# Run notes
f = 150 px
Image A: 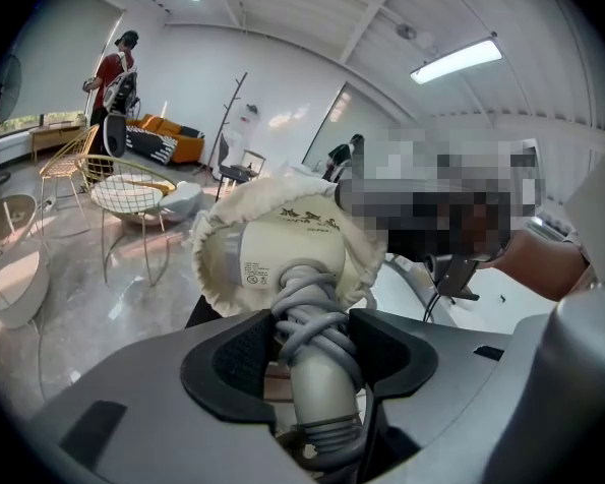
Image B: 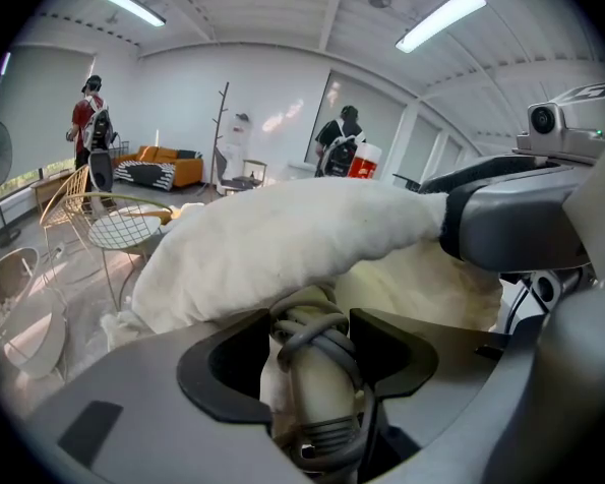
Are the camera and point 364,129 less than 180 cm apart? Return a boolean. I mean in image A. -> False
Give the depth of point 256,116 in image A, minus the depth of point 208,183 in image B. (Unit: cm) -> -44
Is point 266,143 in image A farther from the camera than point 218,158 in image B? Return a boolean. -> True
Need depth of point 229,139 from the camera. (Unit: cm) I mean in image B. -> 203
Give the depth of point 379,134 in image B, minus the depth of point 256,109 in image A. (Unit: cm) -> 37
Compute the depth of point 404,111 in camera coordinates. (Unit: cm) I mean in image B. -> 209
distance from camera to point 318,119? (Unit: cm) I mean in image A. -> 222
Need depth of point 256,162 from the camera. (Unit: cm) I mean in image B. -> 211
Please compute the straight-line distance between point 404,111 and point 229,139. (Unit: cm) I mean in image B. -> 329
